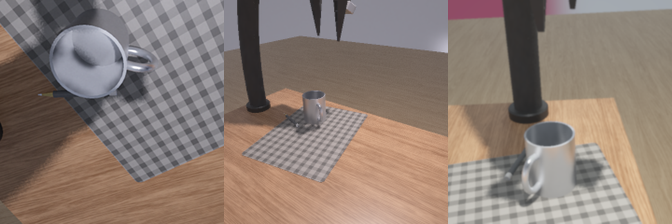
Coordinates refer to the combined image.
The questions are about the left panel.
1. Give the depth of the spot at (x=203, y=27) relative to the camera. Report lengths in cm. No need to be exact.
~32 centimeters
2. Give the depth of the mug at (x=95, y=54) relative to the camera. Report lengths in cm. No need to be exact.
~35 centimeters
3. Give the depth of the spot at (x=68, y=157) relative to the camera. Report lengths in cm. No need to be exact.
~45 centimeters
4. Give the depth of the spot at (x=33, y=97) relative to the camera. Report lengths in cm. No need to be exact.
~40 centimeters
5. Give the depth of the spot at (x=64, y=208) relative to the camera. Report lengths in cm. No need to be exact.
~52 centimeters
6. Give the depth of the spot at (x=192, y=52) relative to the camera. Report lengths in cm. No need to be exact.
~34 centimeters
